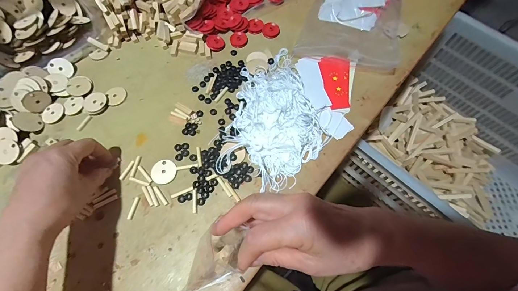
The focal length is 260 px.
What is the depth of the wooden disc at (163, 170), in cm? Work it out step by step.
Edge pixels: (150, 172), (176, 172)
Physical size ≈ 3.6 cm
Size in pixels = 176 − 150 = 26 px
Depth = focal length × physical size ÷ size in pixels = 260 × 3.6 ÷ 26 = 36.0 cm
